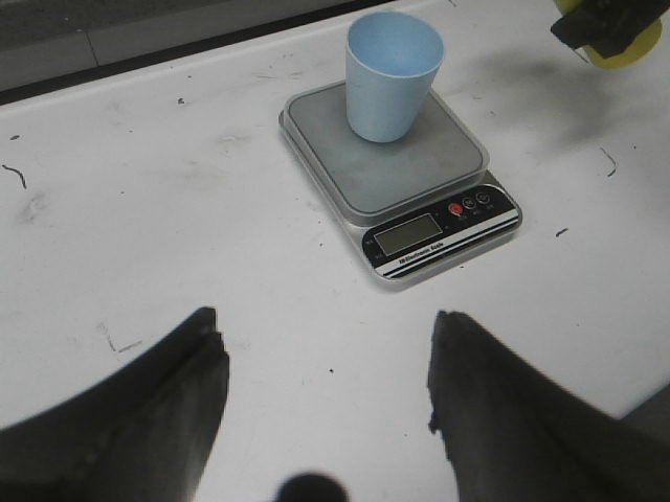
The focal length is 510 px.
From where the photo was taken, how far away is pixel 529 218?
0.460 meters

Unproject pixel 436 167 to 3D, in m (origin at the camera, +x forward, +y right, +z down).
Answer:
(0.435, 0.085, -0.051)

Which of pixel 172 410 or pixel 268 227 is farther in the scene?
pixel 268 227

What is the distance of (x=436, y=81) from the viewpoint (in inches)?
21.70

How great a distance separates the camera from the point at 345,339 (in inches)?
15.02

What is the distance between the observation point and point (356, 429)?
0.347 meters

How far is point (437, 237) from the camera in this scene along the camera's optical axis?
414mm

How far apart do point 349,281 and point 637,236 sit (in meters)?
0.263

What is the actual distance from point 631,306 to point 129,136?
456 millimetres

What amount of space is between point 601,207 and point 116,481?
0.489 m

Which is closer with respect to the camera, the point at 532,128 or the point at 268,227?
the point at 268,227

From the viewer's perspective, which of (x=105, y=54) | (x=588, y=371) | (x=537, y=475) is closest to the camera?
(x=537, y=475)

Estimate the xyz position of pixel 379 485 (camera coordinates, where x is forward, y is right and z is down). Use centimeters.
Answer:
(33.0, 2.8, 16.5)

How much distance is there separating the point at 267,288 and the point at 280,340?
44 mm

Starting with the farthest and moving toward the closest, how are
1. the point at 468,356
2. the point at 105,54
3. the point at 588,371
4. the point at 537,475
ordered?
the point at 105,54 > the point at 588,371 > the point at 468,356 > the point at 537,475

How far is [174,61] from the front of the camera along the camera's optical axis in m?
0.533

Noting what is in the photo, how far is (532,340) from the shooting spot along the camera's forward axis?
0.394 m

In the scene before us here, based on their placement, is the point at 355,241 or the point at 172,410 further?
the point at 355,241

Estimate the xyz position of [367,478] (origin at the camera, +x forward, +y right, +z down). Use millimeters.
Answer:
(332, 21, 161)

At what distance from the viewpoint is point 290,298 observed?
396 millimetres

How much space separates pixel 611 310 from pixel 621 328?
0.016m

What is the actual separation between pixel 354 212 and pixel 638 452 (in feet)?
1.113

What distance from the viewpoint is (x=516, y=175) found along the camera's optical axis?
0.487 meters
